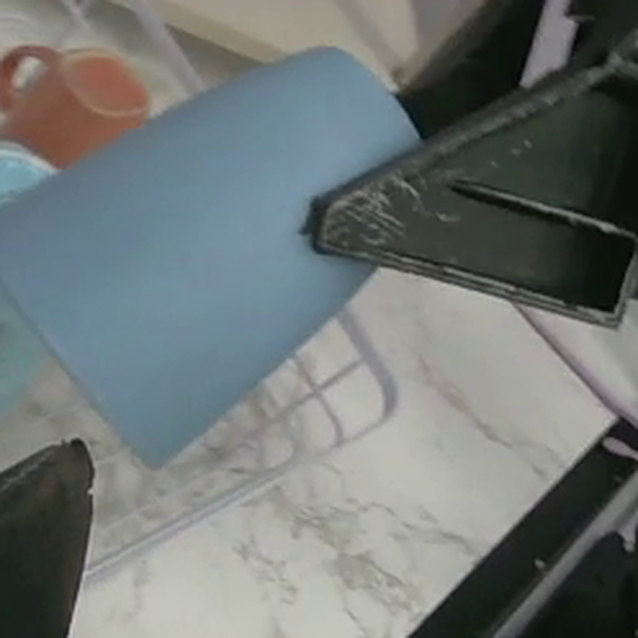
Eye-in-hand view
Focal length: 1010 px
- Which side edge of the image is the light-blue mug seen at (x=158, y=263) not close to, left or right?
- Right
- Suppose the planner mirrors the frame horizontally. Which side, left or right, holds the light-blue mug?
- Right
